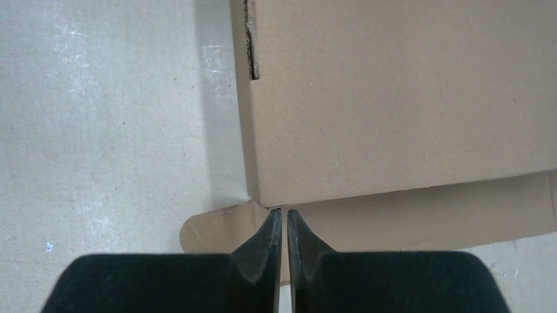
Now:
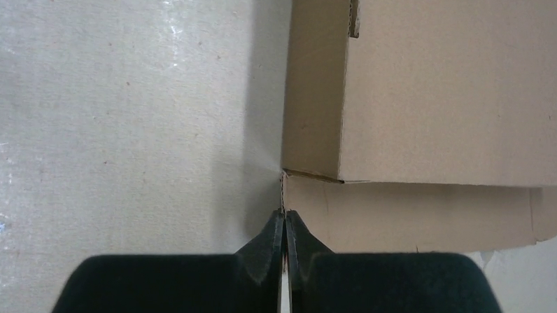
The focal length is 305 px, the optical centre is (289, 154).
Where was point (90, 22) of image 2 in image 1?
[88, 82]
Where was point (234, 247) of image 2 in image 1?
[233, 245]
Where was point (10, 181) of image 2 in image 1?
[52, 212]
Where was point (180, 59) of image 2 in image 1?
[161, 95]
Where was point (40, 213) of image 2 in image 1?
[76, 233]
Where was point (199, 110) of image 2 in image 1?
[183, 133]
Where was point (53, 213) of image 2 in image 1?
[84, 233]
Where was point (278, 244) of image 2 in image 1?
on the gripper
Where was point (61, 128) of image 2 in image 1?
[80, 167]
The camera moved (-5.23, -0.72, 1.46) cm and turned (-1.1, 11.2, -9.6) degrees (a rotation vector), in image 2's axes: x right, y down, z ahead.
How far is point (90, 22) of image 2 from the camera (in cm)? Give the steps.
Same point in image 1: (88, 82)
Lens distortion: small
Corrected for the turn = (88, 82) rotated by (1.1, -11.2, 9.6) degrees = (6, 19)
Parallax in x = 6 - 90 = -84 px
Pixels from centre = 6 - 289 = -283 px
Depth = (focal length · move right - pixels from centre · move ahead) / parallax = (305 · (-5.23) - (-283) · 1.46) / (-84) = (-1595.15 - (-413.18)) / (-84) = -1181.97 / (-84) = 14.1 cm
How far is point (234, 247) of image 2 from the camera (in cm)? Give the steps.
Same point in image 1: (233, 245)
Lens distortion: small
Corrected for the turn = (233, 245) rotated by (1.1, -11.2, 9.6) degrees = (154, 228)
Parallax in x = 154 - 234 = -80 px
Pixels from centre = 154 - 289 = -135 px
Depth = (focal length · move right - pixels from centre · move ahead) / parallax = (305 · (-5.23) - (-135) · 1.46) / (-80) = (-1595.15 - (-197.1)) / (-80) = -1398.05 / (-80) = 17.5 cm
